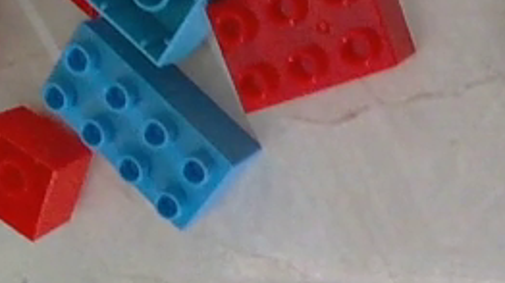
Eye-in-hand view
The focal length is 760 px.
[request] If the blue brick located at (168, 139) were picked up and set down at the small red lego located at (26, 174), which way would it have moved across the image: left or right?
[reply] Left.
[request] The gripper's maximum opening is 2.1 cm. Is the blue brick located at (168, 139) too wide to go between the fingers? (Y/N)
[reply] Y.
